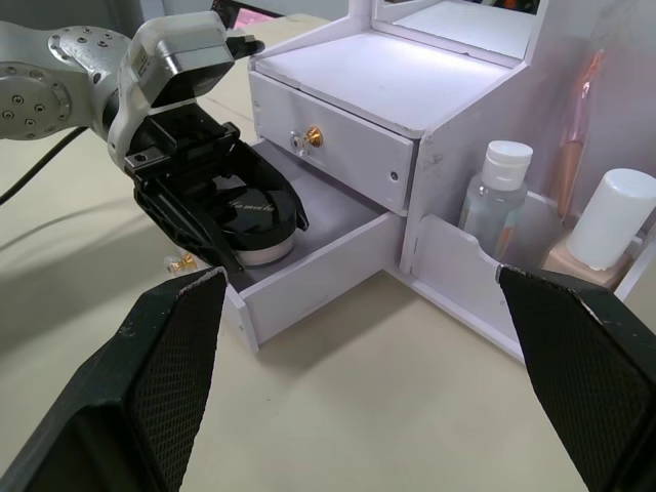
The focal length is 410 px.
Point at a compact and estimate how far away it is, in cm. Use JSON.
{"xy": [256, 217], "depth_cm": 24.2}
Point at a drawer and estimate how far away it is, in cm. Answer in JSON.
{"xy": [365, 156], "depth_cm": 24.4}
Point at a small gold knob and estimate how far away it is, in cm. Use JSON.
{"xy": [315, 138], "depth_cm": 26.6}
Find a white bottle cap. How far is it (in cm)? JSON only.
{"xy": [622, 202], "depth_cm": 17.9}
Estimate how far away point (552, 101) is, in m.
0.291
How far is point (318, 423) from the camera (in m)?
0.218
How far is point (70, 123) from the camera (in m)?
0.253
